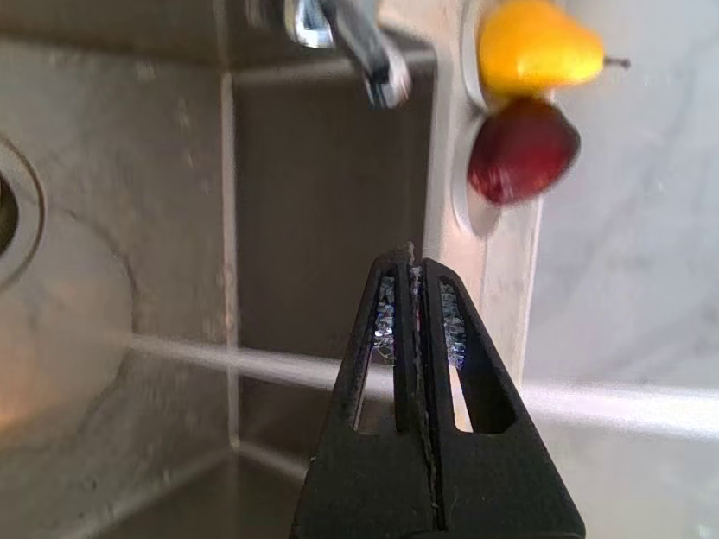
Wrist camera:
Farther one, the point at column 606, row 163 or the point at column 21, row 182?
Of the point at column 606, row 163 and the point at column 21, row 182, the one farther from the camera is the point at column 606, row 163.

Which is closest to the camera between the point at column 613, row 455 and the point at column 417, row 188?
Between the point at column 613, row 455 and the point at column 417, row 188, the lens is nearest to the point at column 417, row 188.

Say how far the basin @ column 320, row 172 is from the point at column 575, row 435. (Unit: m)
The direct distance between the basin @ column 320, row 172 and the point at column 575, row 435 works out to 0.345 m.

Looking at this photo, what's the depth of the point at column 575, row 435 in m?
The photo places the point at column 575, row 435 at a depth of 0.533 m.

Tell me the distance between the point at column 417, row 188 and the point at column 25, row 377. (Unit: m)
A straight line from the point at column 417, row 188 to the point at column 25, row 377 would be 0.312 m long.

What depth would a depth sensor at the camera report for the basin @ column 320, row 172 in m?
The distance between the lens and the basin @ column 320, row 172 is 0.474 m.

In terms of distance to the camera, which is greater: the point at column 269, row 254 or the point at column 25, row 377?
Comparing the point at column 25, row 377 and the point at column 269, row 254, the more distant object is the point at column 269, row 254.

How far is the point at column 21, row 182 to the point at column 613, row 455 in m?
The real-world distance between the point at column 21, row 182 and the point at column 613, row 455 is approximately 0.533 m.

